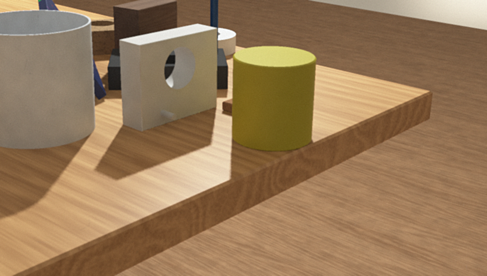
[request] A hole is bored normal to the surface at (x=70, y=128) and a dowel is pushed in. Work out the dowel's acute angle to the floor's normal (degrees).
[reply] 89 deg.
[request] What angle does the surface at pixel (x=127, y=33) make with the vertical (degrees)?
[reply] 0 deg.
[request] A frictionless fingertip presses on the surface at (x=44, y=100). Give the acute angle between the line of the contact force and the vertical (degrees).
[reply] 89 deg.
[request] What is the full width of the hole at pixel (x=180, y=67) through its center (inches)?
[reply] 1.4 inches.
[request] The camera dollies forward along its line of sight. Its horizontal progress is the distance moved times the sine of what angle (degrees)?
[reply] 69 deg.
